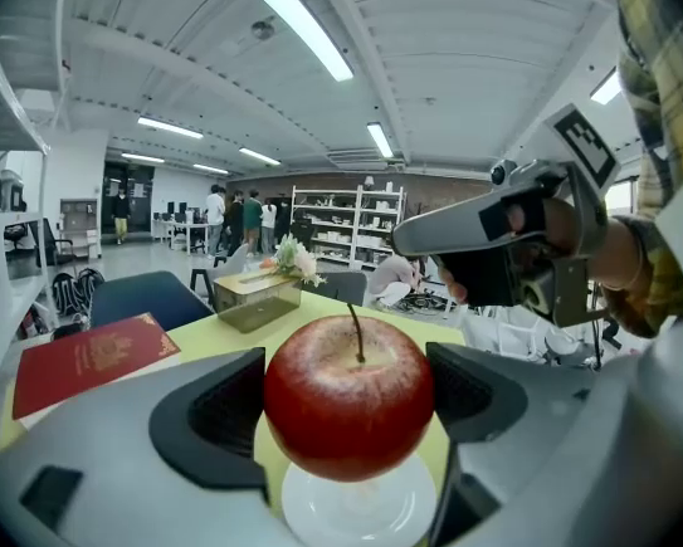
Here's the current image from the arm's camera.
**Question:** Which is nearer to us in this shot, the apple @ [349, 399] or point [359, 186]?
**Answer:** the apple @ [349, 399]

